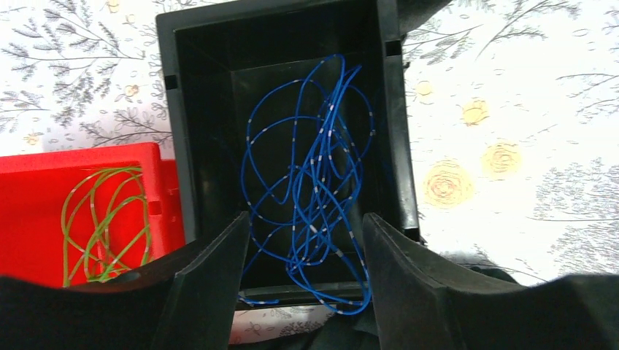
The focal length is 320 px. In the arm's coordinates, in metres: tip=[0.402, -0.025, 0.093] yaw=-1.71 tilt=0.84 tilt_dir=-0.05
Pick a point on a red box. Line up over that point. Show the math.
Red box: pixel (44, 219)
Spot straight below the gripper: (318, 200)
Error right in the image ≈ -0.179 m
Error up in the image ≈ -0.011 m
Image right, in the arm's axes = (cos(yaw), sin(yaw)) = (cos(-1.71), sin(-1.71)) = (-0.139, -0.990)
Image up, in the arm's axes = (-sin(yaw), cos(yaw)) = (0.990, -0.139)
Move = error right * image right + error up * image up = -0.179 * (-0.139, -0.990) + (-0.011) * (0.990, -0.139) = (0.014, 0.179) m
New position = tip + move = (0.402, -0.025) + (0.014, 0.179) = (0.416, 0.154) m
Length of the move = sqrt(0.014^2 + 0.179^2) = 0.180 m
Already lined up (within 0.02 m)? 0.180 >= 0.02, so no
